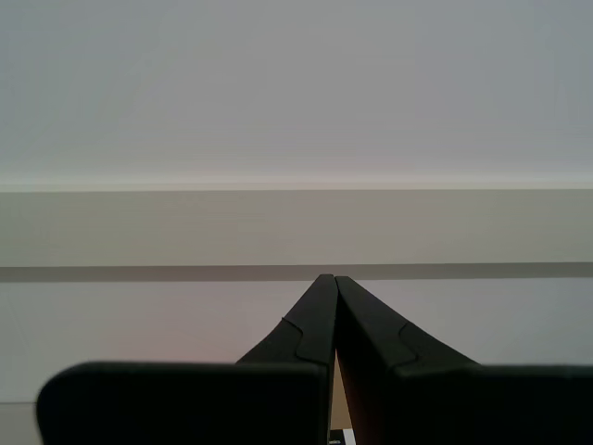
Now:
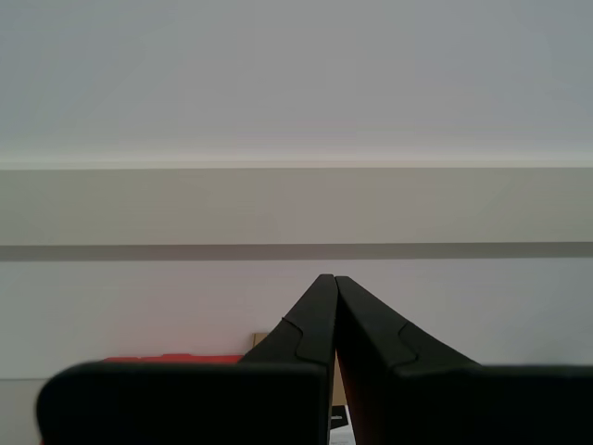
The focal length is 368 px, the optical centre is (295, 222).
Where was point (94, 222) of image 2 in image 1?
out of view
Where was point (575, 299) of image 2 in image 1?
out of view
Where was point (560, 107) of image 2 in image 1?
out of view
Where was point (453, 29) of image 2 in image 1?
out of view
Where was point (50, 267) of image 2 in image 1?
out of view
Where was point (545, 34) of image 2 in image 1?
out of view
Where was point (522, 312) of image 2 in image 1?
out of view
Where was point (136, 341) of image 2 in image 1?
out of view
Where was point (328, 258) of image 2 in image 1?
out of view
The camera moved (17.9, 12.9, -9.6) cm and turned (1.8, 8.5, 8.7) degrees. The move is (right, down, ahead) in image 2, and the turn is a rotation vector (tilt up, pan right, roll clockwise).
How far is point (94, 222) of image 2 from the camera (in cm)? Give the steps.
Match in image 1: out of view, so can't triangulate
Depth by eye ~ 29.3 cm
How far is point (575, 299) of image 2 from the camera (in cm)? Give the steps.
Match in image 1: out of view, so can't triangulate
Depth by eye ~ 35.0 cm
